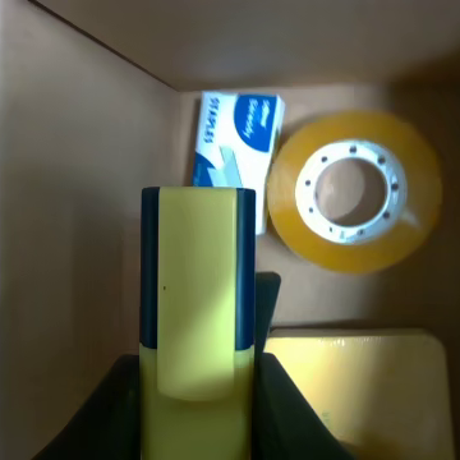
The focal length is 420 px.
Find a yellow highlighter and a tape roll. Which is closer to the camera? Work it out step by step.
Yellow highlighter: at (197, 311), depth ≈ 7.6 cm
Tape roll: at (367, 139), depth ≈ 14.6 cm
Comparison: 7.6 < 14.6
Closer to the camera: yellow highlighter
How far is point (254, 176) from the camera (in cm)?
15.8
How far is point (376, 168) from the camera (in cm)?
14.7
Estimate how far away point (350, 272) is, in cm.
14.8
